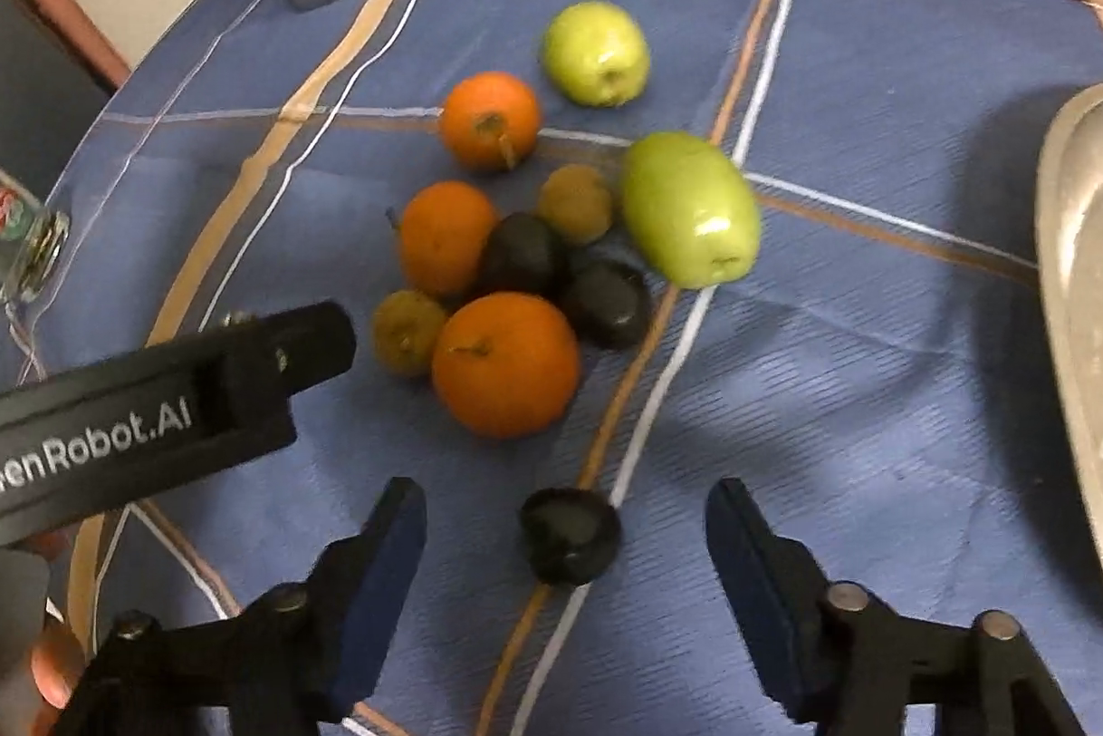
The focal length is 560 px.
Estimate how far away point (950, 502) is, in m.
0.12
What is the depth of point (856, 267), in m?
0.15
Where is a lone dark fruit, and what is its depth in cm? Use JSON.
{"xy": [570, 535], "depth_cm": 12.9}
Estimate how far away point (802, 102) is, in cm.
17.9
